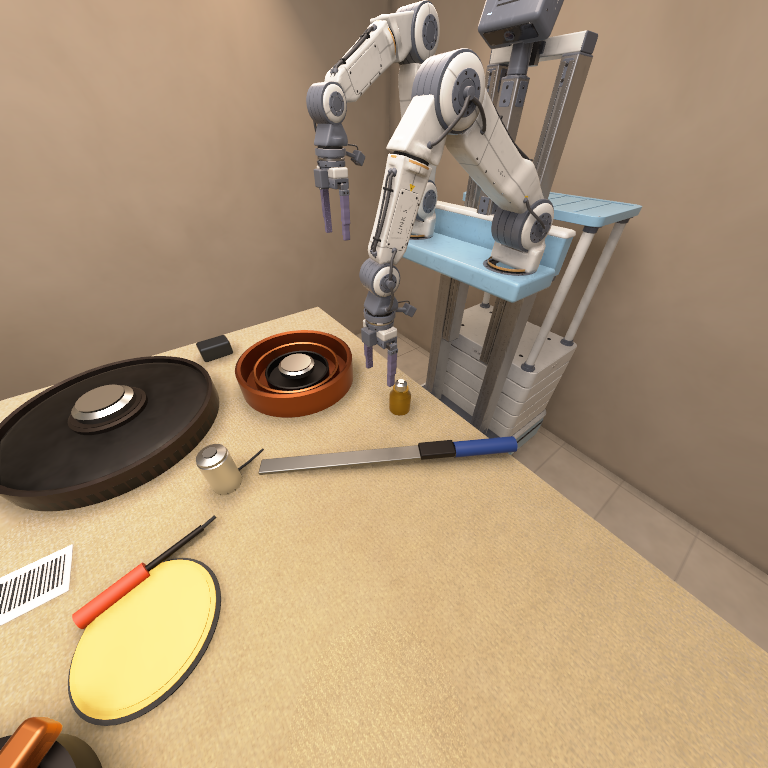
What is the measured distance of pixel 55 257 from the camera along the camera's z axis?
1.244m

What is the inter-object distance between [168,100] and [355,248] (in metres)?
1.119

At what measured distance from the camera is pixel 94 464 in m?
0.597

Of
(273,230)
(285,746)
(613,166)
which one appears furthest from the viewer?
(273,230)

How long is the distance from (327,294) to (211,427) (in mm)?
1581

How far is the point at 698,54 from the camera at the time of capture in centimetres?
84.2

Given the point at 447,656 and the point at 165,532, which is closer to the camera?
the point at 447,656

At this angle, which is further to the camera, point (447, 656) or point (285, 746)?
point (447, 656)

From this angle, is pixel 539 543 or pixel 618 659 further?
pixel 539 543

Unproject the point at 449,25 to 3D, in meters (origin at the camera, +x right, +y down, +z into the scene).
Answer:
(0.290, -1.586, 1.316)

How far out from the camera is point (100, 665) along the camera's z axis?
402 millimetres

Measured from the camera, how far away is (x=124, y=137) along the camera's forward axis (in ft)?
3.899

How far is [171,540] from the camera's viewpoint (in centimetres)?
53.7

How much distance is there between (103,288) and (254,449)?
4.460 feet

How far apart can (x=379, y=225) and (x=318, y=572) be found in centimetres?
61.3

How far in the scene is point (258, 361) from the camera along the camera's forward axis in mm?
864

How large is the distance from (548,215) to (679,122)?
2.457 ft

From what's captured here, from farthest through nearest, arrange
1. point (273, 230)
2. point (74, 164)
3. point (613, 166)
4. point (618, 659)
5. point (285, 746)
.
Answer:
1. point (273, 230)
2. point (74, 164)
3. point (613, 166)
4. point (618, 659)
5. point (285, 746)

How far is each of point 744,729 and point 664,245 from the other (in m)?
1.259

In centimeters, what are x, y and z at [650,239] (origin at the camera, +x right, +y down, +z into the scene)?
(95.8, -51.9, 106.9)

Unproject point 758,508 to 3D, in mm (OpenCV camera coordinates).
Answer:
(1411, 469, 1121)

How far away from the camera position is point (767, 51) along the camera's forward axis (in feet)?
2.493

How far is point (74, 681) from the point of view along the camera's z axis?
392 mm
